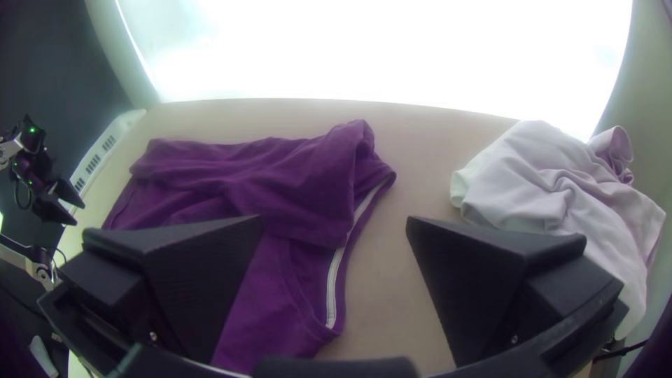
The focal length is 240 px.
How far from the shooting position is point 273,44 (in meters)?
0.649

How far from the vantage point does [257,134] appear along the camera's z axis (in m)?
0.437

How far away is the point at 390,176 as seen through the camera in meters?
0.306

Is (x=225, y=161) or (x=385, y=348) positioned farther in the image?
(x=225, y=161)

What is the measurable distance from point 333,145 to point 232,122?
0.309m

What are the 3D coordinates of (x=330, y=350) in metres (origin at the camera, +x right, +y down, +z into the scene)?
(-0.006, 0.191, 0.186)

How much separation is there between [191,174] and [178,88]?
2.749ft

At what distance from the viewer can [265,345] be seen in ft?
0.585

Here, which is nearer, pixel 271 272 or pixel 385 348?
pixel 385 348

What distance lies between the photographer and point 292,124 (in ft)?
1.440

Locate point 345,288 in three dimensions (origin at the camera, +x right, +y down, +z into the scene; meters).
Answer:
(0.009, 0.137, 0.233)

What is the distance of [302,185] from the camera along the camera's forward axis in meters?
0.277

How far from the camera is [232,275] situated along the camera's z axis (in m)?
0.076

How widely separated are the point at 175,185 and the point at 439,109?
491mm

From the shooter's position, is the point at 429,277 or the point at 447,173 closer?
the point at 429,277

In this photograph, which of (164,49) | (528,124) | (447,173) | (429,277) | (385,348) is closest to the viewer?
(429,277)

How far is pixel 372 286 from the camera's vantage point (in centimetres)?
22.9

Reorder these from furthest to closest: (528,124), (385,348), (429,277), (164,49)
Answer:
(164,49) > (528,124) > (385,348) > (429,277)

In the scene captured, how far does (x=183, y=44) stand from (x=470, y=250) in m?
1.030

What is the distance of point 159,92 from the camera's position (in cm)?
99.4

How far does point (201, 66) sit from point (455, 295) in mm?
1006

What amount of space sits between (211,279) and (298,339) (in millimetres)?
181

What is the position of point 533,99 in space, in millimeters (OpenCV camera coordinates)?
(546, -171, 487)
